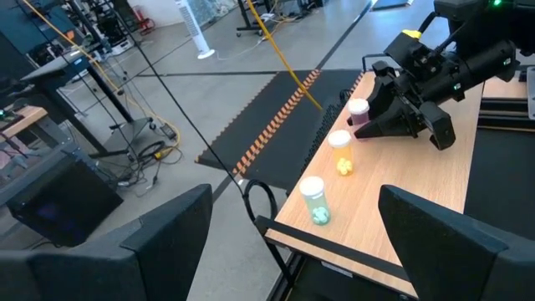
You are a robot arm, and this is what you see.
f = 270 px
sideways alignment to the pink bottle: right 4.3 in
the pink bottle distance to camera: 14.5 in
